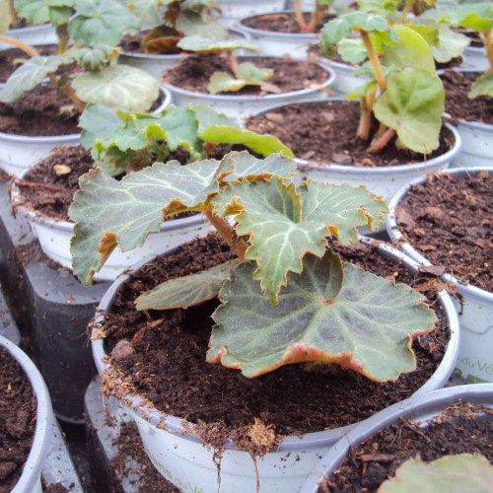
Q1. Give me the range from the camera to the small green leaflet near <319, 320>.
a) 0.448 m
b) 0.255 m
A1. b)

Q2. Give me the range from the camera to the white plastic pot near <375, 175>.
a) 0.582 m
b) 0.387 m
A2. b)

Q3. Give me the range from the camera to the pot rim near <287, 441>.
a) 0.178 m
b) 0.251 m
A3. b)

Q4. From the image, estimate how long the pot rim near <287, 441> really is.
a) 0.236 m
b) 0.112 m
A4. b)

